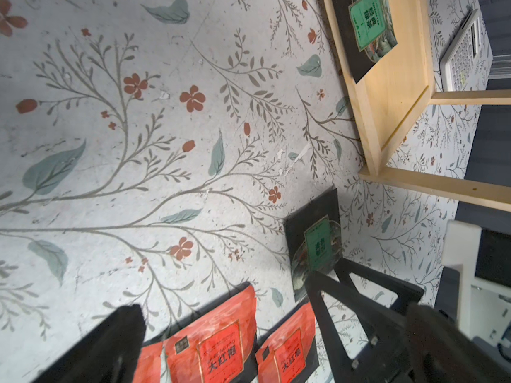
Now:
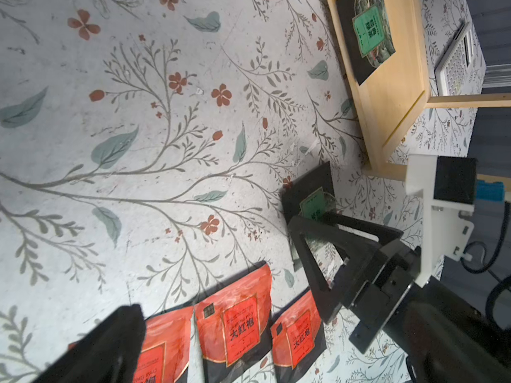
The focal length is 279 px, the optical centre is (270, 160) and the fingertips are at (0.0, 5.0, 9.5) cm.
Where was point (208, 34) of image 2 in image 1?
[173, 27]
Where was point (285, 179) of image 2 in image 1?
[272, 190]
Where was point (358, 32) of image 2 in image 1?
[356, 22]
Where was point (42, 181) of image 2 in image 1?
out of view
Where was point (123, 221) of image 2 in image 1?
[70, 254]
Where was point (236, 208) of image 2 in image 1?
[214, 227]
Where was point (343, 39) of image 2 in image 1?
[337, 30]
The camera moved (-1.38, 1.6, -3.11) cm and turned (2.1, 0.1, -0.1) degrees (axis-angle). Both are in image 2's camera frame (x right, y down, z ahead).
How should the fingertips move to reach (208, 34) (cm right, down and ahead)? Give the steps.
In image 1: (173, 27)
Lens distortion: small
Without the rotation = (173, 27) rotated by (-2.1, -0.1, 0.1) degrees = (174, 39)
Disparity in x = 174 - 208 = -34 px
Pixels from centre = 174 - 270 = -96 px
Depth = (focal length * move right - pixels from centre * move ahead) / disparity = (279 * (-1.38) - (-96) * (-3.11)) / (-34) = (-385.02 - 298.56) / (-34) = -683.58 / (-34) = 20.1 cm
Right of the camera: about -4.5 cm
Down from the camera: about -8.5 cm
Offset = (right, down, depth) - fingertips = (-4.5, -8.5, 20.1) - (0.0, 5.0, 9.5) = (-4.5, -13.5, 10.6) cm
Between the fingers? no
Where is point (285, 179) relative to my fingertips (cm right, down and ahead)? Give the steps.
In image 1: (272, 190)
Lens distortion: small
Without the rotation = (272, 190) rotated by (-2.1, -0.1, 0.1) degrees = (271, 200)
Disparity in y = 200 - 179 = 21 px
Pixels from centre = 200 - 160 = 40 px
Depth = (focal length * move down - pixels from centre * move ahead) / disparity = (279 * 1.6 - 40 * (-3.11)) / 21 = (446.4 - (-124.4)) / 21 = 570.8 / 21 = 27.2 cm
Right of the camera: about 1.5 cm
Down from the camera: about 1.6 cm
Offset = (right, down, depth) - fingertips = (1.5, 1.6, 27.2) - (0.0, 5.0, 9.5) = (1.5, -3.4, 17.7) cm
Between the fingers? no
